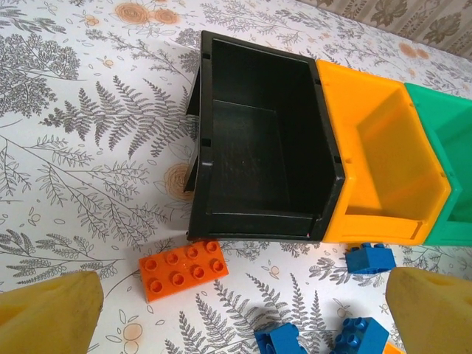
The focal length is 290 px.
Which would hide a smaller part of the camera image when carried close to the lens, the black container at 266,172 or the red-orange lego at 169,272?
The red-orange lego
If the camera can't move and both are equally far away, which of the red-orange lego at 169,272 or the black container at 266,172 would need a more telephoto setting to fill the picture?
The red-orange lego
